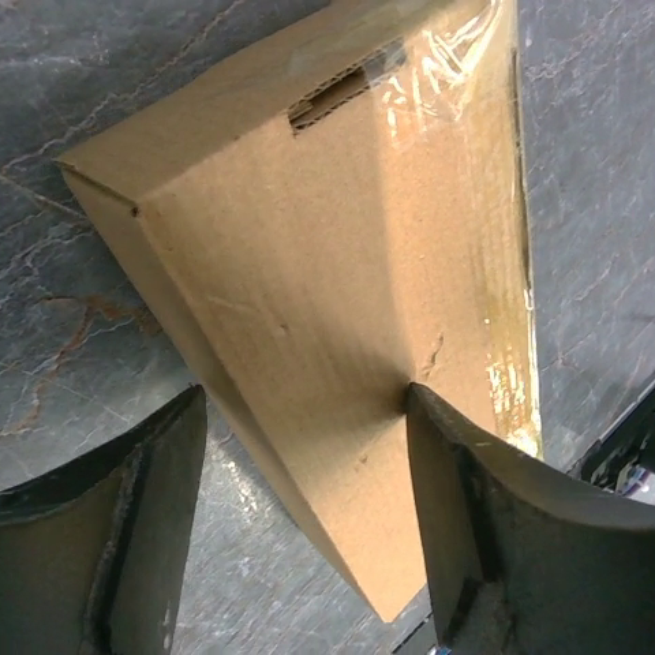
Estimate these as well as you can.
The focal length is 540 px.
side-to-side offset of the box located at (311, 212) from fingertips
right 0.002 meters
